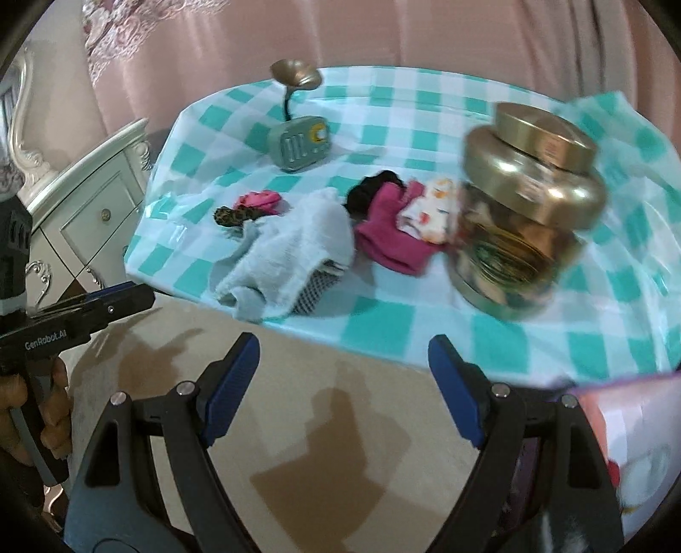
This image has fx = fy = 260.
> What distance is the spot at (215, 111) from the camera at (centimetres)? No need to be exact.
42 centimetres.
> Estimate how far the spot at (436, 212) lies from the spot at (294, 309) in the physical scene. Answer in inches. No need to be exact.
7 inches.
